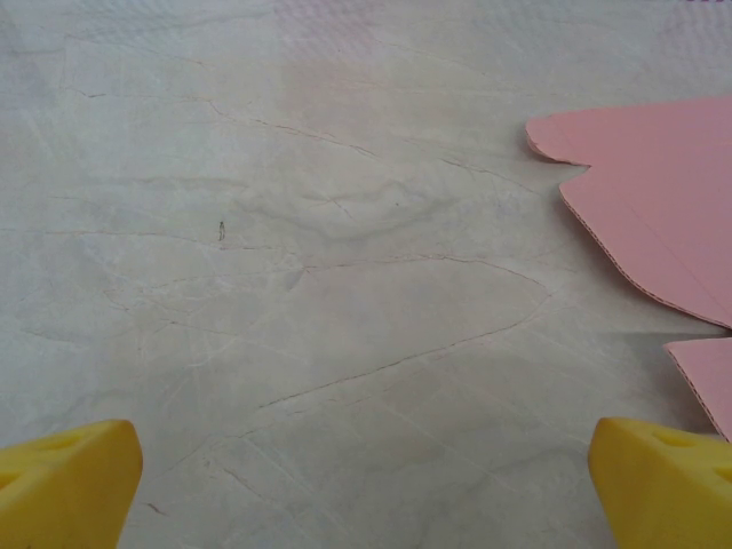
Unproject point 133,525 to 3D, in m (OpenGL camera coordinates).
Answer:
(-0.063, -0.070, -0.125)

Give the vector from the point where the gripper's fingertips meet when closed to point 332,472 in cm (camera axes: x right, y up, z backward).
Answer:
(-0.9, -2.4, -4.2)

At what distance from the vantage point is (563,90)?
0.888 feet

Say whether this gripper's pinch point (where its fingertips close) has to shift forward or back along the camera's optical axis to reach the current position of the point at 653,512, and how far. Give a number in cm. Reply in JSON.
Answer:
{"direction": "back", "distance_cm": 1.8}

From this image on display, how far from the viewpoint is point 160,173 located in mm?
215

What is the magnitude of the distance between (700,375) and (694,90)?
218 millimetres

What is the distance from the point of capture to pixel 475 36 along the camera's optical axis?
0.312 m

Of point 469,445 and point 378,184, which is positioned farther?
point 378,184

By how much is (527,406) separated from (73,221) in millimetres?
199

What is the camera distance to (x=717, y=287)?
18.2cm

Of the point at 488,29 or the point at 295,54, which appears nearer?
the point at 295,54

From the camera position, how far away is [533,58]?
11.55 inches

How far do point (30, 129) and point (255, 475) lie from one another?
0.723ft

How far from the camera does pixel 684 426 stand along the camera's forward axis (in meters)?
0.147

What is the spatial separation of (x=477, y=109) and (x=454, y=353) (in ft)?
0.523

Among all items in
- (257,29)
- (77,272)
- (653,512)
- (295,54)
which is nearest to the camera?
(653,512)

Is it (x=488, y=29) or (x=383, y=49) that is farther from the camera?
(x=488, y=29)

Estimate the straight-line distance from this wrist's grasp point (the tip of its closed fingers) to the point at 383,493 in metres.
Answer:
0.049

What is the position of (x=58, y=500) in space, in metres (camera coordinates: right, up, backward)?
(-0.048, -0.036, -0.070)

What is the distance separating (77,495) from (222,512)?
0.202 ft

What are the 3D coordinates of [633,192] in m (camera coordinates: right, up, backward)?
(0.133, 0.040, -0.216)

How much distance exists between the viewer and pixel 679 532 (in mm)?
69

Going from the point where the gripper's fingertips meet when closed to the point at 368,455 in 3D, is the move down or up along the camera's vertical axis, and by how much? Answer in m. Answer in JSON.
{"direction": "down", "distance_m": 0.020}

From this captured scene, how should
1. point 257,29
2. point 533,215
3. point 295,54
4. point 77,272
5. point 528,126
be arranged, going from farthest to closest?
point 257,29
point 295,54
point 528,126
point 533,215
point 77,272

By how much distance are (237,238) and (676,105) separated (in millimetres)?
267

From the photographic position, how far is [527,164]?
227 mm

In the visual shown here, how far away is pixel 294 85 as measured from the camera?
266 mm
